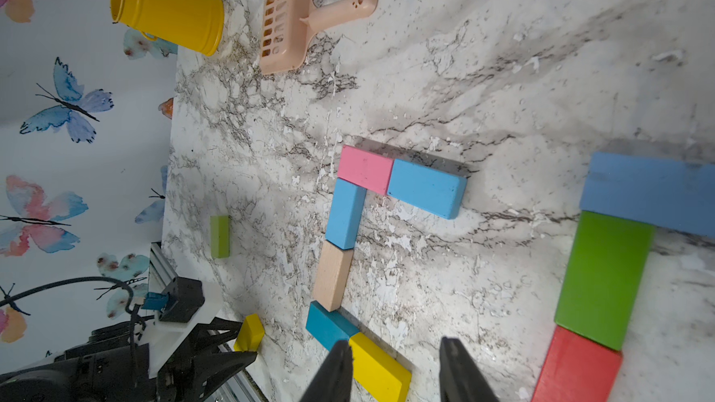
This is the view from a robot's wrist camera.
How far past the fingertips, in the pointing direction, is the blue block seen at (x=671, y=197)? It's 50 millimetres.
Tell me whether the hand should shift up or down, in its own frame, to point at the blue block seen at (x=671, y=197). Shift up.
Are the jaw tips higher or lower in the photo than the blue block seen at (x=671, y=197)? The jaw tips are lower in the photo.
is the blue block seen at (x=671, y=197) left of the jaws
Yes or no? no
